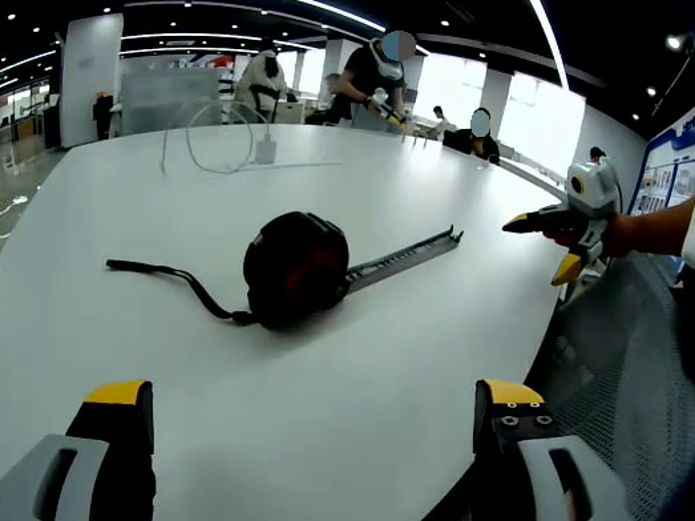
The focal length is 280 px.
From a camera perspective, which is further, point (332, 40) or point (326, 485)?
point (332, 40)

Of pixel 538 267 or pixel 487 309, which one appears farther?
pixel 538 267

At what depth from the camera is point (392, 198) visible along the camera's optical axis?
566mm

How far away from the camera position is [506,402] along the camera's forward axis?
3.36 inches

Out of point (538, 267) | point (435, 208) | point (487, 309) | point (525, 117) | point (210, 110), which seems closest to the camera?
point (487, 309)

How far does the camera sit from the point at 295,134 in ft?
3.251

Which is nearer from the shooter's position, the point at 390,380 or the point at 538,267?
the point at 390,380

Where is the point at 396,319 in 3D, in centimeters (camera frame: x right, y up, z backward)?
(4.9, -5.8, -27.1)

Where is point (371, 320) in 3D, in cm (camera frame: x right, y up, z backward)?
(2.3, -5.7, -26.4)

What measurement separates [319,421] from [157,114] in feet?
4.051

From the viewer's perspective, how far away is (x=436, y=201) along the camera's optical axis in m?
0.622

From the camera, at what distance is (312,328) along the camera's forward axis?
238mm

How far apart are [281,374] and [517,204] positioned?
3.268 ft

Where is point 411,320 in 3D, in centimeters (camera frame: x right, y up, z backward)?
(6.4, -6.0, -27.3)

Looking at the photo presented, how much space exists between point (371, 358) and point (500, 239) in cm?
43.9

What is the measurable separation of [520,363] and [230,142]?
864 mm

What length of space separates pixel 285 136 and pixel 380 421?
0.982 m

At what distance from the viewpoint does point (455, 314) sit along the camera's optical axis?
0.295 meters

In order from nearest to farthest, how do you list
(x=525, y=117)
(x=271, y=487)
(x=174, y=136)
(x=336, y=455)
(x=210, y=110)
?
1. (x=271, y=487)
2. (x=336, y=455)
3. (x=174, y=136)
4. (x=210, y=110)
5. (x=525, y=117)

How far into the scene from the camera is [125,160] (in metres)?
0.515

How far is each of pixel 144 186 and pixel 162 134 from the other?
0.567m

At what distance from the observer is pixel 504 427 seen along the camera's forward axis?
7.2 centimetres

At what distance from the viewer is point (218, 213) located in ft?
1.216
